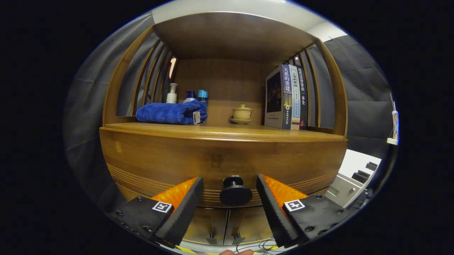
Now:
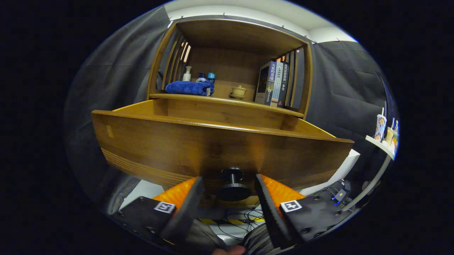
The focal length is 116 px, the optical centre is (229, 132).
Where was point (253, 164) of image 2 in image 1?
moved
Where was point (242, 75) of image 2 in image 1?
[243, 90]
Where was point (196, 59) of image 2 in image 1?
[183, 74]
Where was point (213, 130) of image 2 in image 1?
moved
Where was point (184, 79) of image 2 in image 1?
[168, 101]
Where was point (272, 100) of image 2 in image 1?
[293, 121]
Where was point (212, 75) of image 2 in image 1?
[203, 94]
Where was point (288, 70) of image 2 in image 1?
[304, 76]
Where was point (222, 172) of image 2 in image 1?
moved
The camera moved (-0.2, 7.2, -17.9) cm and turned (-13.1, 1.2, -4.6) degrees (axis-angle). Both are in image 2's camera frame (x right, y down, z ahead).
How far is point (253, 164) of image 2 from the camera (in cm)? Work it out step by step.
Same point in image 1: it moved, so can't triangulate
Depth: about 13.6 cm
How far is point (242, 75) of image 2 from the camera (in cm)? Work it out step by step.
Same point in image 1: (243, 90)
Lens distortion: too large to triangulate
Depth: about 63.1 cm
